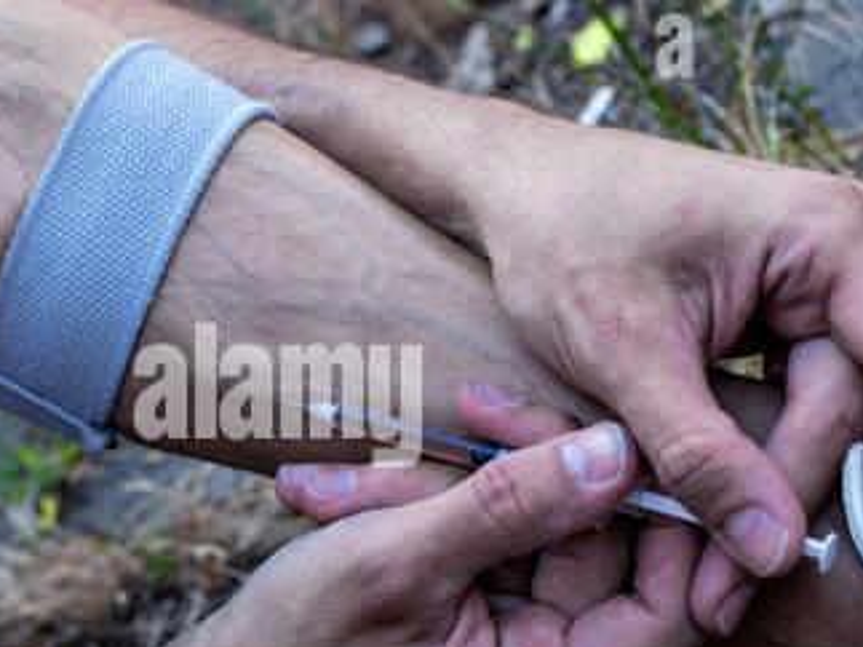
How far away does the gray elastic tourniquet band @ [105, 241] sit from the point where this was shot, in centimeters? 70.2 centimeters, roughly.
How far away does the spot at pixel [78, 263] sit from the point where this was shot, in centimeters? 70.1 centimeters, roughly.
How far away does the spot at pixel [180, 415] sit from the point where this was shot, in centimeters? 72.6 centimeters, roughly.
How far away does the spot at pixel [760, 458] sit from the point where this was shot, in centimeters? 65.2 centimeters, roughly.
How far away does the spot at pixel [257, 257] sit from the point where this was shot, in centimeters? 71.9 centimeters, roughly.
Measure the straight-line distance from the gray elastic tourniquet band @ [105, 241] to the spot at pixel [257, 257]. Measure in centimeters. Straight line: 4.2 centimeters.
